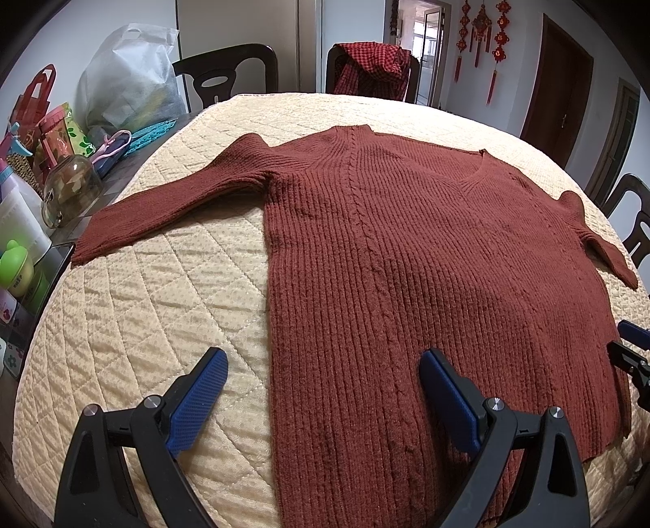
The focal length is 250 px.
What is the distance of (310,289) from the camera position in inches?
4.91

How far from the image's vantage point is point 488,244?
0.487 ft

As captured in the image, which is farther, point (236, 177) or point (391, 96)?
point (391, 96)

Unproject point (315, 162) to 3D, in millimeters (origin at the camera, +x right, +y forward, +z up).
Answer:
(-4, 209, 105)

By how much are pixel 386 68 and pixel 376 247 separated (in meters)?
0.951

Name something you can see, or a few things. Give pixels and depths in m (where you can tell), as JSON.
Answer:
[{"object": "rust-red ribbed sweater", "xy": [427, 259], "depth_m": 0.134}, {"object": "quilted cover", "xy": [142, 325], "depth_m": 0.116}, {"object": "glass jar", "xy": [69, 194]}, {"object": "red checked cloth", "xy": [373, 69], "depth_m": 0.683}]

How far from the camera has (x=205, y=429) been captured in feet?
0.281

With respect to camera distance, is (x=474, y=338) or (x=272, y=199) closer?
(x=474, y=338)

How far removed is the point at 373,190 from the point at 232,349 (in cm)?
15.3

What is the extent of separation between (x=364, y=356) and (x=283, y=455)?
55 mm

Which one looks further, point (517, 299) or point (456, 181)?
point (456, 181)

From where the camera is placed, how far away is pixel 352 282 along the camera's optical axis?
0.127m

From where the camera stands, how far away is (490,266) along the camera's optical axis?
132 mm

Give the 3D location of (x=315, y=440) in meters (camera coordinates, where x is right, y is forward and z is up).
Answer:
(-0.002, 0.082, -0.063)

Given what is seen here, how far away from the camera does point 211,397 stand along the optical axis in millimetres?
88

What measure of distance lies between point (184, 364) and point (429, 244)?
6.06 inches

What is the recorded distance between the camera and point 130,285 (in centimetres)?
13.4

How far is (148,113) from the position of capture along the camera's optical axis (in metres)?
0.423
